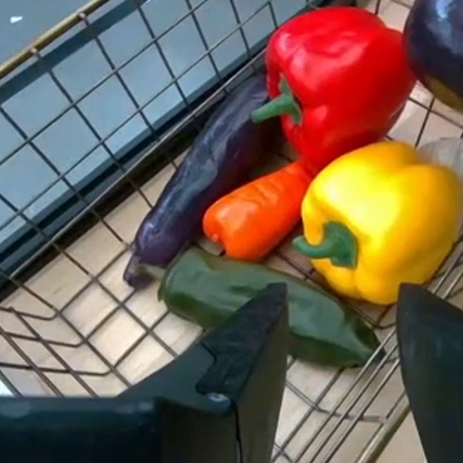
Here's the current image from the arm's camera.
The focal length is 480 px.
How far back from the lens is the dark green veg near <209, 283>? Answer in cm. around 25.4 cm
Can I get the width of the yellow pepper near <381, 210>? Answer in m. around 0.075 m
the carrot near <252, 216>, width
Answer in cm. around 3.6 cm
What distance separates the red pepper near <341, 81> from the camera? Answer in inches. around 9.6 in
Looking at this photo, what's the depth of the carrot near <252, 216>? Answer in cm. around 26.9 cm
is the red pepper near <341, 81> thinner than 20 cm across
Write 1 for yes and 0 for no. 1
